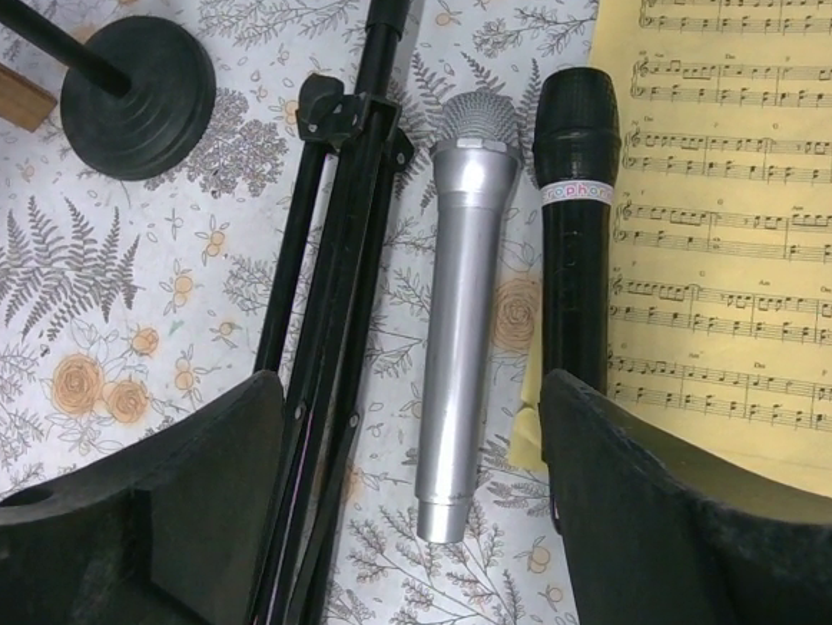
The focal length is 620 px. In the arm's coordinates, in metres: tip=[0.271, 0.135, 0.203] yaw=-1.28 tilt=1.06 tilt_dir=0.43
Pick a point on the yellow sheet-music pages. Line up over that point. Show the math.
Yellow sheet-music pages: pixel (804, 214)
Going straight down, the gripper lands at: (503, 398)
Gap right in the picture ~ 0.156 m
Gap up in the picture ~ 0.090 m
Picture right, in the arm's axes = (cos(yaw), sin(yaw)) = (cos(-1.28), sin(-1.28)) = (0.287, -0.958)
Picture up, in the arm's axes = (-sin(yaw), cos(yaw)) = (0.958, 0.287)
Move = gap right * picture right + gap up * picture up = 0.156 * (0.287, -0.958) + 0.090 * (0.958, 0.287) = (0.131, -0.124) m
Goal = tip + move = (0.271, 0.135) + (0.131, -0.124) = (0.402, 0.011) m
Distance to move = sqrt(0.131**2 + (-0.124)**2) = 0.180 m
Lined up before moving (within 0.02 m)? 0.180 >= 0.02, so no
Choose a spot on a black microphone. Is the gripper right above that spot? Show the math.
Black microphone: pixel (576, 230)
Going straight down, the gripper lands at: (503, 398)
Gap right in the picture ~ 0.043 m
Gap up in the picture ~ 0.081 m
Picture right, in the arm's axes = (cos(yaw), sin(yaw)) = (cos(-1.28), sin(-1.28)) = (0.287, -0.958)
Picture up, in the arm's axes = (-sin(yaw), cos(yaw)) = (0.958, 0.287)
Move = gap right * picture right + gap up * picture up = 0.043 * (0.287, -0.958) + 0.081 * (0.958, 0.287) = (0.090, -0.018) m
Goal = tip + move = (0.271, 0.135) + (0.090, -0.018) = (0.361, 0.117) m
Distance to move = sqrt(0.090**2 + (-0.018)**2) = 0.092 m
Lined up (within 0.02 m)? 0.092 >= 0.02, so no
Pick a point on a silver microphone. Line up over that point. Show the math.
Silver microphone: pixel (467, 316)
Going straight down, the gripper lands at: (503, 398)
Gap right in the picture ~ -0.013 m
Gap up in the picture ~ 0.040 m
Picture right, in the arm's axes = (cos(yaw), sin(yaw)) = (cos(-1.28), sin(-1.28)) = (0.287, -0.958)
Picture up, in the arm's axes = (-sin(yaw), cos(yaw)) = (0.958, 0.287)
Move = gap right * picture right + gap up * picture up = -0.013 * (0.287, -0.958) + 0.040 * (0.958, 0.287) = (0.035, 0.024) m
Goal = tip + move = (0.271, 0.135) + (0.035, 0.024) = (0.306, 0.159) m
Distance to move = sqrt(0.035**2 + 0.024**2) = 0.042 m
Lined up before moving (within 0.02 m)? 0.042 >= 0.02, so no
